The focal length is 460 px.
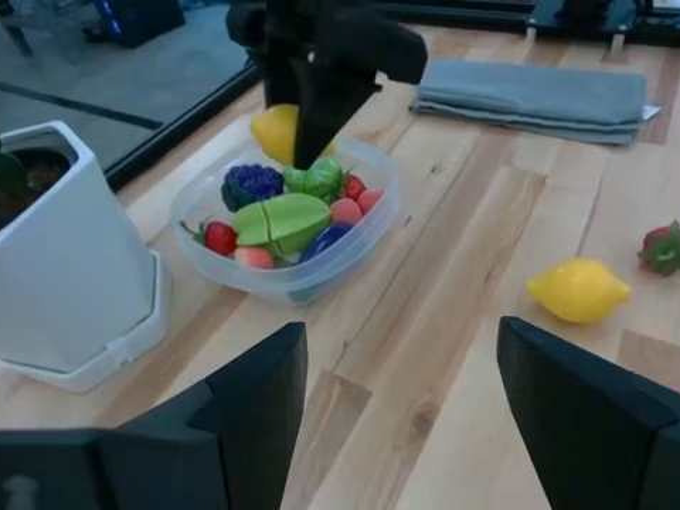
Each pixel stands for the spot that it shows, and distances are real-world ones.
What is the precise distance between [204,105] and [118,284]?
13.28 inches

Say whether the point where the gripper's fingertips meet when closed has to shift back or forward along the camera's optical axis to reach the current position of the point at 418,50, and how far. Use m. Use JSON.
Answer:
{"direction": "forward", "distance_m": 0.151}

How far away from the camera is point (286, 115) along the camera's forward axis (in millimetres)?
334

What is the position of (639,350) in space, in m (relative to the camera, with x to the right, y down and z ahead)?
(0.196, 0.062, 0.289)

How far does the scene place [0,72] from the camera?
3.150 m

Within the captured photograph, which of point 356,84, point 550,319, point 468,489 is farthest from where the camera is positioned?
point 550,319

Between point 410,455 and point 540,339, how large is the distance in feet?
0.673

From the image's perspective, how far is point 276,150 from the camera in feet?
1.085

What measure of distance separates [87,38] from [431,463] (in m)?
4.000

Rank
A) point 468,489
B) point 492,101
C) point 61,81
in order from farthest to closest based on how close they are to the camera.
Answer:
point 61,81 > point 492,101 > point 468,489

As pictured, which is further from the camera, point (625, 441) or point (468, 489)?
point (468, 489)

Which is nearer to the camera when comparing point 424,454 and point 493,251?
point 424,454

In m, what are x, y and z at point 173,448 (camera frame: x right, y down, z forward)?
(-0.017, 0.020, 0.048)

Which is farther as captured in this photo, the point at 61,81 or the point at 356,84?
the point at 61,81

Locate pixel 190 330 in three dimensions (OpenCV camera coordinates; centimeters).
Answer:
(-11.5, 5.9, 35.8)

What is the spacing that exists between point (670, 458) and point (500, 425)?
9.43 inches

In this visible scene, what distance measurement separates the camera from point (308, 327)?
34.3 cm

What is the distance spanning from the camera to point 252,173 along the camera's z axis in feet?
1.310

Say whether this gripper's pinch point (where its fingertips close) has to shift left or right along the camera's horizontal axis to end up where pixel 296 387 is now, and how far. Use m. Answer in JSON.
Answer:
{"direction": "left", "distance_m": 0.023}

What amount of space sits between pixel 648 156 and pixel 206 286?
418 millimetres

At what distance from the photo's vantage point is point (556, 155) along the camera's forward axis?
0.436 m

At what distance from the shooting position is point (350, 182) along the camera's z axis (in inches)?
15.81

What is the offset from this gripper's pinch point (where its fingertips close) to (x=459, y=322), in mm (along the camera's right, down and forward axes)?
(72, 28, 217)

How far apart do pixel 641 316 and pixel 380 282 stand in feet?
0.609

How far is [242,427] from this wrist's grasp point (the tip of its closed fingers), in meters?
0.052

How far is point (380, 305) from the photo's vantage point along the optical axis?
34.7cm

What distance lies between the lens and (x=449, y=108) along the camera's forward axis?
50.3 cm
